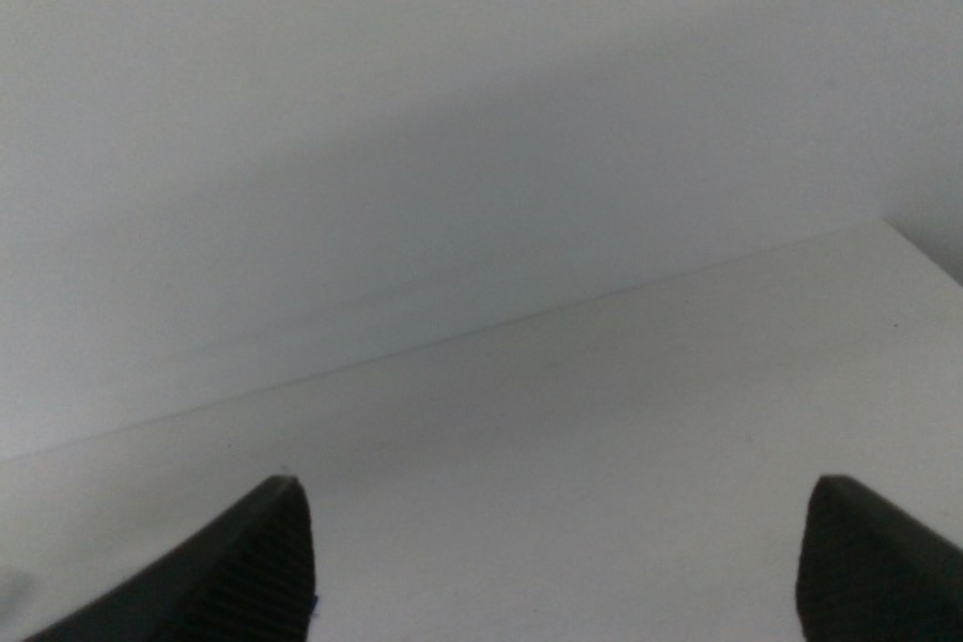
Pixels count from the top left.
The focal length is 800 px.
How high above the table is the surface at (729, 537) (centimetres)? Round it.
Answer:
0
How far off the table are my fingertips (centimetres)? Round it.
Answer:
19
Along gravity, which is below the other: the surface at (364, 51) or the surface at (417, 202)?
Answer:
surface at (417, 202)
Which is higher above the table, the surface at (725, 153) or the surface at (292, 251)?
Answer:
surface at (292, 251)
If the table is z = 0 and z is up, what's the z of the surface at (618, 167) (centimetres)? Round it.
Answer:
10
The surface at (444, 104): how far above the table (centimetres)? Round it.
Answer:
19
